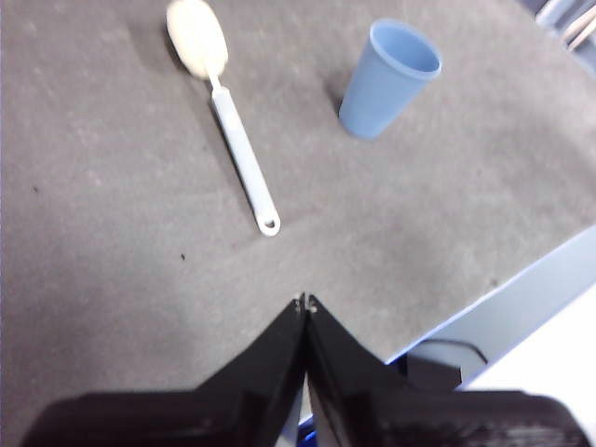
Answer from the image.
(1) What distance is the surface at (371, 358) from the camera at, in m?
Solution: 0.090 m
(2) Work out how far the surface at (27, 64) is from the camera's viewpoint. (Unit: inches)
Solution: 15.5 in
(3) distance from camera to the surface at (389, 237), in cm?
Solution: 43.6 cm
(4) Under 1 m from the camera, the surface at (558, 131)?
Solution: Yes
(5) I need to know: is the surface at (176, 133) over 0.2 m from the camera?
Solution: Yes
